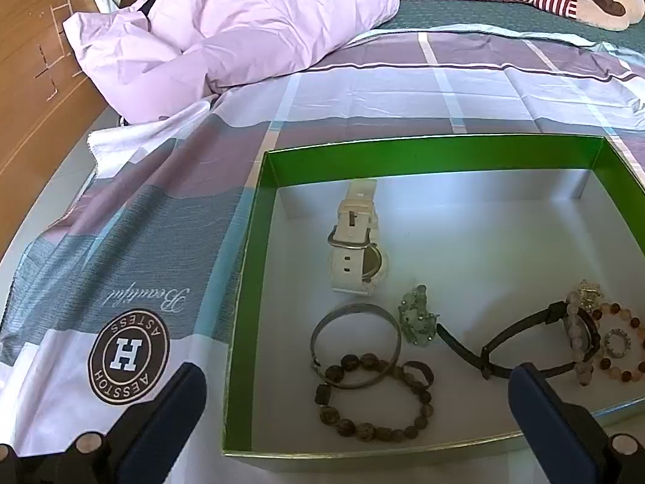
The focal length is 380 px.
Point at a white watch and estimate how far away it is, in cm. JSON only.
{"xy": [357, 261], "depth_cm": 22.1}
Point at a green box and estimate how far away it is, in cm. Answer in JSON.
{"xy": [519, 151], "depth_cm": 26.0}
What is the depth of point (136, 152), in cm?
38.0
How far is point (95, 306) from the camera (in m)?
0.272
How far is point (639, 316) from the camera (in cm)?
21.9
